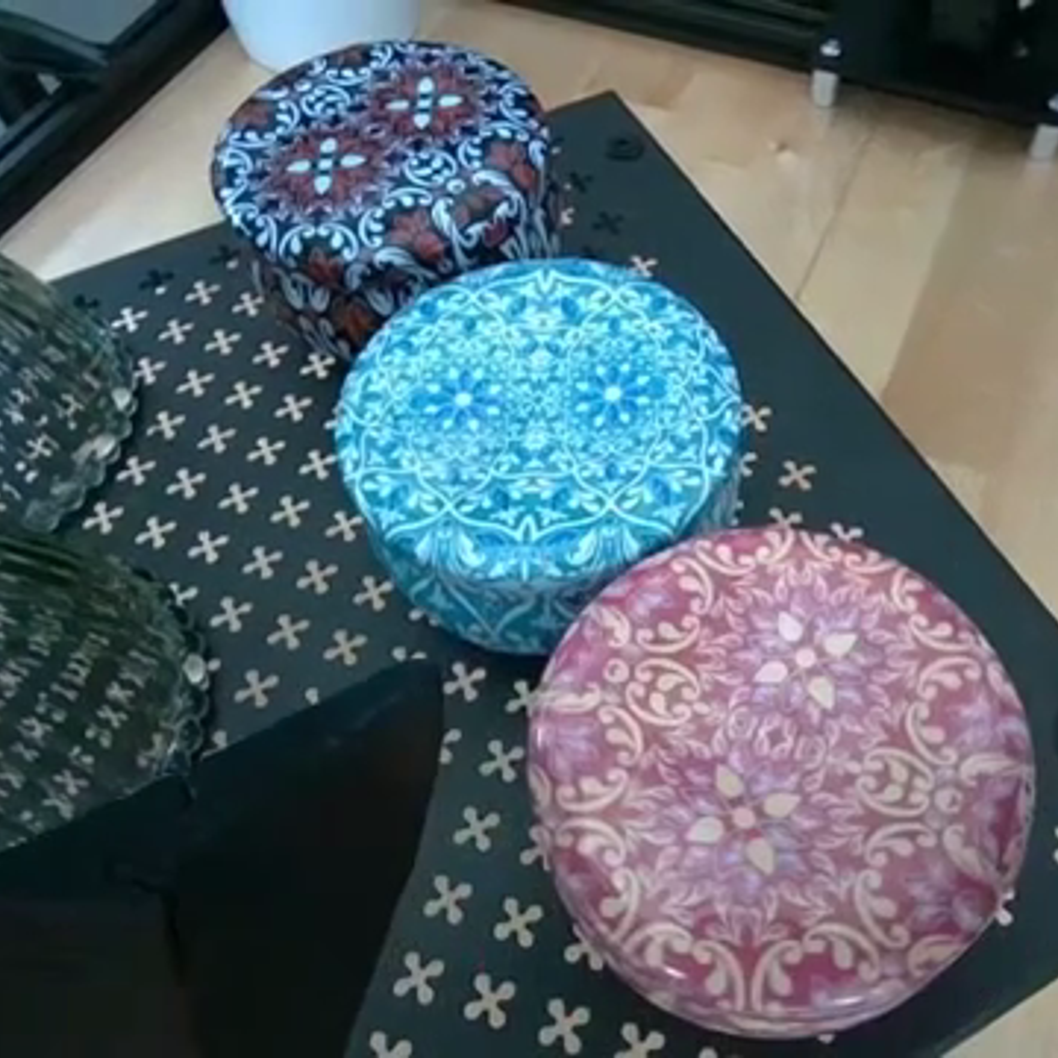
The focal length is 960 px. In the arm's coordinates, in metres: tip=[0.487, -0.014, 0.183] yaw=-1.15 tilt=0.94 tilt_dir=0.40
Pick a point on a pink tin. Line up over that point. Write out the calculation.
Pink tin: at (783, 771)
Going straight down, the gripper lands at: (739, 735)
Offset right in the picture ~ 0.006 m
Offset up in the picture ~ -0.005 m
Picture right, in the arm's axes = (cos(yaw), sin(yaw)) = (cos(-1.15), sin(-1.15)) = (0.408, -0.913)
Picture up, in the arm's axes = (-sin(yaw), cos(yaw)) = (0.913, 0.408)
Move = offset right * picture right + offset up * picture up = 0.006 * (0.408, -0.913) + (-0.005) * (0.913, 0.408) = (-0.002, -0.008) m
Goal = tip + move = (0.487, -0.014) + (-0.002, -0.008) = (0.485, -0.022) m
Distance to move = sqrt((-0.002)**2 + (-0.008)**2) = 0.008 m
Already lined up (within 0.02 m)? 0.008 < 0.02, so yes
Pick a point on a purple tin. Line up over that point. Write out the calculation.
Purple tin: at (386, 163)
Going straight down, the gripper lands at: (739, 735)
Offset right in the picture ~ -0.059 m
Offset up in the picture ~ 0.103 m
Picture right, in the arm's axes = (cos(yaw), sin(yaw)) = (cos(-1.15), sin(-1.15)) = (0.408, -0.913)
Picture up, in the arm's axes = (-sin(yaw), cos(yaw)) = (0.913, 0.408)
Move = offset right * picture right + offset up * picture up = -0.059 * (0.408, -0.913) + 0.103 * (0.913, 0.408) = (0.070, 0.096) m
Goal = tip + move = (0.487, -0.014) + (0.070, 0.096) = (0.557, 0.082) m
Distance to move = sqrt(0.070**2 + 0.096**2) = 0.119 m
Already lined up (within 0.02 m)? 0.119 >= 0.02, so no
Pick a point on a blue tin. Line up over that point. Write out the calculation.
Blue tin: at (539, 436)
Going straight down, the gripper lands at: (739, 735)
Offset right in the picture ~ -0.028 m
Offset up in the picture ~ 0.048 m
Picture right, in the arm's axes = (cos(yaw), sin(yaw)) = (cos(-1.15), sin(-1.15)) = (0.408, -0.913)
Picture up, in the arm's axes = (-sin(yaw), cos(yaw)) = (0.913, 0.408)
Move = offset right * picture right + offset up * picture up = -0.028 * (0.408, -0.913) + 0.048 * (0.913, 0.408) = (0.032, 0.045) m
Goal = tip + move = (0.487, -0.014) + (0.032, 0.045) = (0.519, 0.031) m
Distance to move = sqrt(0.032**2 + 0.045**2) = 0.055 m
Already lined up (within 0.02 m)? 0.055 >= 0.02, so no
